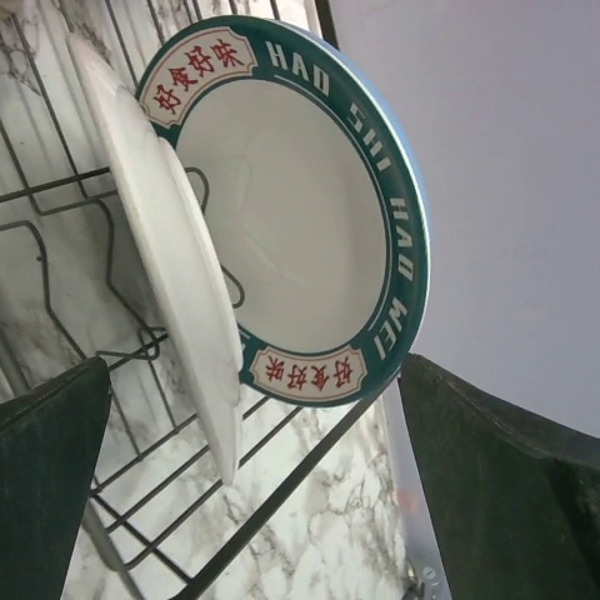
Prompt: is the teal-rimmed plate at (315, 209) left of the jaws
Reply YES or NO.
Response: NO

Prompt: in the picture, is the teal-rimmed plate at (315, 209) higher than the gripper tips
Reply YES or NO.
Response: YES.

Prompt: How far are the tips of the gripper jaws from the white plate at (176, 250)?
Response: My estimate: 44 millimeters.

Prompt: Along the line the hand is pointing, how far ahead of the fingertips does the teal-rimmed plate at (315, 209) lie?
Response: The teal-rimmed plate at (315, 209): 104 millimeters.

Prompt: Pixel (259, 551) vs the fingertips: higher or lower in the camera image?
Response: Pixel (259, 551) is lower in the camera image.

